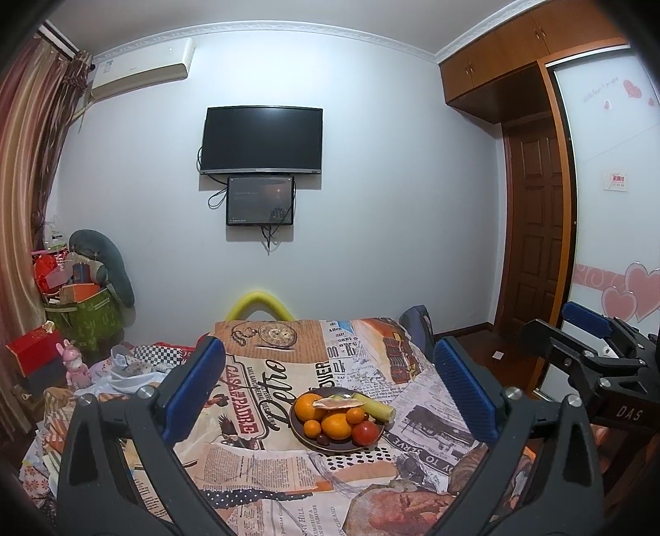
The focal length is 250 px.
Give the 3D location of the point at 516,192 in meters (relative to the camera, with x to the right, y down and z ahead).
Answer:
(1.631, -0.641, 1.738)

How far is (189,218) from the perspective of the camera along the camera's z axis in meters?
1.352

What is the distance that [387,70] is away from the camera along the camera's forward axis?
1.492m

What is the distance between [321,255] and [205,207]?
787 mm

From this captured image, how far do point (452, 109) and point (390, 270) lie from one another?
4.915 ft

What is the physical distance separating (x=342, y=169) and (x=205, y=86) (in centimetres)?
111.8

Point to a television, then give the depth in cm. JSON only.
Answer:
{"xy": [262, 140], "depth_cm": 132.6}

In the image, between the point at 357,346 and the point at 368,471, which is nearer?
the point at 368,471

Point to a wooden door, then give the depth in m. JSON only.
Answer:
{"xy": [532, 231], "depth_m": 1.610}

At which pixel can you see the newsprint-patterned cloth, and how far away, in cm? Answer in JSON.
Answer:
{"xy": [264, 462], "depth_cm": 33.6}

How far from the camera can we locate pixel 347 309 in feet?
5.630

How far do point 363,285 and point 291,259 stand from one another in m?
0.516

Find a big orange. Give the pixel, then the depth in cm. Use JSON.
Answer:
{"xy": [308, 406], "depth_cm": 43.7}

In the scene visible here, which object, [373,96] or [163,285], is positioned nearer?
[163,285]

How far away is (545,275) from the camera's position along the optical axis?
1488mm

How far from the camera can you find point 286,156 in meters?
1.380

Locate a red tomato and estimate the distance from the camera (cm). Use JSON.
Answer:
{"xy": [365, 432], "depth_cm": 38.0}

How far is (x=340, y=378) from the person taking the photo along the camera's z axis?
62.8 centimetres

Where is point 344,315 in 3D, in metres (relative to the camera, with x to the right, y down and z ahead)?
(0.092, 0.340, 1.717)

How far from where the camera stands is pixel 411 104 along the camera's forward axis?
5.213 ft

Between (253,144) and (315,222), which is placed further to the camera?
(315,222)

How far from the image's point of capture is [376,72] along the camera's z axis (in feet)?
4.842
